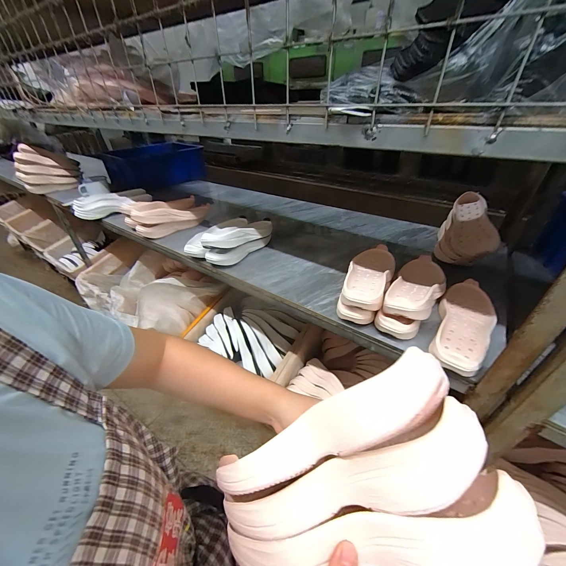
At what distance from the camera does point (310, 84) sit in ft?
6.793

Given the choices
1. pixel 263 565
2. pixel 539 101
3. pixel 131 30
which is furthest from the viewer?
pixel 131 30

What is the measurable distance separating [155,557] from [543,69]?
1.765 ft

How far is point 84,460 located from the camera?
176mm

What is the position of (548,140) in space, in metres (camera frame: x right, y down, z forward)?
(0.264, -0.142, 0.254)

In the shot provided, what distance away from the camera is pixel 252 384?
0.351 meters

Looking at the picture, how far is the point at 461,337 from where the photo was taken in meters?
0.494

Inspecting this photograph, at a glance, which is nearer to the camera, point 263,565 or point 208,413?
point 263,565

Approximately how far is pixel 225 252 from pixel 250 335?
463mm

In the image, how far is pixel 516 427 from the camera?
421mm

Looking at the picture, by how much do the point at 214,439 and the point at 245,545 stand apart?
1.191 m

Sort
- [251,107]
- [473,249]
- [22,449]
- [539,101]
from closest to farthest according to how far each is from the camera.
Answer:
1. [22,449]
2. [539,101]
3. [251,107]
4. [473,249]

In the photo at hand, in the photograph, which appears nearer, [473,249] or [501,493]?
[501,493]

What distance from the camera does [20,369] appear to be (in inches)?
7.03

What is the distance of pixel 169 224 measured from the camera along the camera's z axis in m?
0.957

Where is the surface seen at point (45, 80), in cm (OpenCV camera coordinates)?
(-81.0, -69.2, 87.1)

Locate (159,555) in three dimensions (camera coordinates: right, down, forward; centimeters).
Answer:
(-10.1, 22.3, 20.9)

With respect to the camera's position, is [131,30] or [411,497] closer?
[411,497]

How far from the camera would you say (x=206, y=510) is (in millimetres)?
399

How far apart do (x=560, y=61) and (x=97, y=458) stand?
1.640ft

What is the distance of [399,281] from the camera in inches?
22.89

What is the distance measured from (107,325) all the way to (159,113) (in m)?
0.545

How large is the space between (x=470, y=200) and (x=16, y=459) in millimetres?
1036
